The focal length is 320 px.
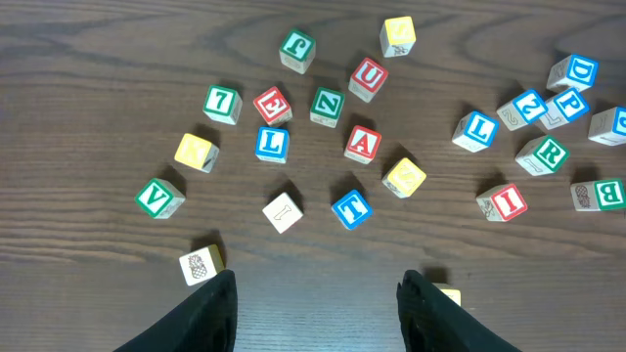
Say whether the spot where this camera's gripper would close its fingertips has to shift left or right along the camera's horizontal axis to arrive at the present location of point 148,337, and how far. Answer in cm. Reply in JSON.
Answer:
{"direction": "left", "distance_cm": 3.0}

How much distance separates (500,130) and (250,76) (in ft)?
0.962

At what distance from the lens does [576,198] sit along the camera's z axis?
34.8 centimetres

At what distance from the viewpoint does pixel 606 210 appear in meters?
0.352

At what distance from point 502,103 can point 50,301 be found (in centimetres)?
54.3

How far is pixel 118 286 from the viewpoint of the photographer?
1.096 feet

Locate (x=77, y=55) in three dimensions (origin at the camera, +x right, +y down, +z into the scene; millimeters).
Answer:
(-278, -142, 368)

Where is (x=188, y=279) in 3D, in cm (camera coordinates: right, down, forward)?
(-12.4, 10.0, 30.8)

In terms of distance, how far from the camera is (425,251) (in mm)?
343

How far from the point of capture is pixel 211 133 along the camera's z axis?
35.7cm

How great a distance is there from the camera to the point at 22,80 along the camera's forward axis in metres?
0.363

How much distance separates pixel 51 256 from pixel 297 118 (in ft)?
1.000

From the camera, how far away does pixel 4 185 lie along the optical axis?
0.347 m

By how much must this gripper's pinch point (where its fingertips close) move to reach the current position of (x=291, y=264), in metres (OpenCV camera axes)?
(-0.024, 0.060, 0.245)

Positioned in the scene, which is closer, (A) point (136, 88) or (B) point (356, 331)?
(B) point (356, 331)

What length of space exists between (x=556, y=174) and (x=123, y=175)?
0.485m

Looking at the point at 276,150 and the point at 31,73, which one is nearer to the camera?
the point at 276,150

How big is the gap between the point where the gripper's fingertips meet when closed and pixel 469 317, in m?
0.045

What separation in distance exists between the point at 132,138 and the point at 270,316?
24.8 centimetres

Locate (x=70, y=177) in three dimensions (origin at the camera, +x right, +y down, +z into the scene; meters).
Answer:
(-0.271, 0.001, 0.349)

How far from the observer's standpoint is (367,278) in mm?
339

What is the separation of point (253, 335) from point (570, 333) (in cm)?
33.6

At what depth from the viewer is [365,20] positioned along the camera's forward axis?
1.238 feet

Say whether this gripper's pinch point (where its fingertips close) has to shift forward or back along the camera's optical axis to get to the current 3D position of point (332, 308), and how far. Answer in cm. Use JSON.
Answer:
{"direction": "forward", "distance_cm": 23.9}
